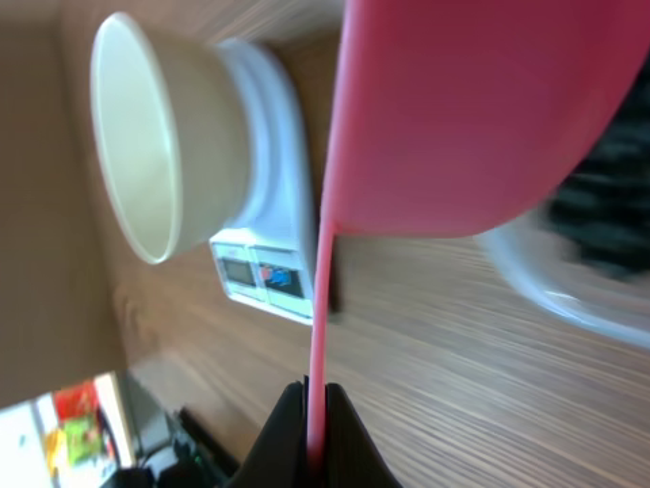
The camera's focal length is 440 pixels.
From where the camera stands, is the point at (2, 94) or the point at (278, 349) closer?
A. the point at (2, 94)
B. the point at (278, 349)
B
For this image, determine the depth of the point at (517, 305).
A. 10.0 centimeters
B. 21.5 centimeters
B
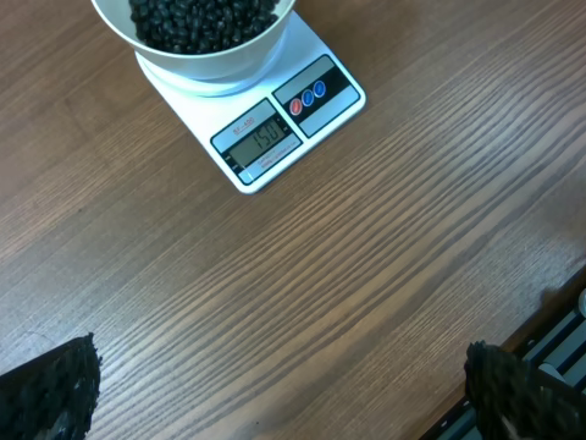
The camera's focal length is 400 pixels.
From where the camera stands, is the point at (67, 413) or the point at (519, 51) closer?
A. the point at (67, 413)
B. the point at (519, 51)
A
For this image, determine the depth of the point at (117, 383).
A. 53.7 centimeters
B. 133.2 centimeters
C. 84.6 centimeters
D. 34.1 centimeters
D
